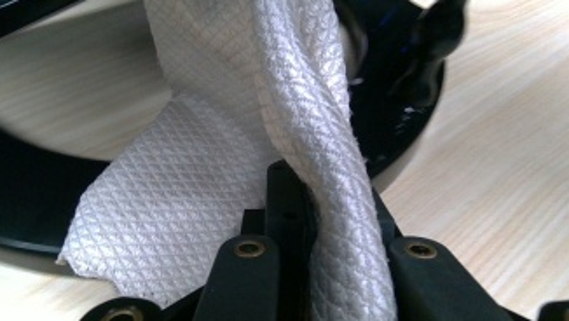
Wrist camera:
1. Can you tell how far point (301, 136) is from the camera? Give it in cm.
Approximately 7.8cm.
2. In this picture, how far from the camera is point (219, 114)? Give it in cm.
Approximately 12.6cm.
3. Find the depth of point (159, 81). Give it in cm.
Approximately 18.2cm.
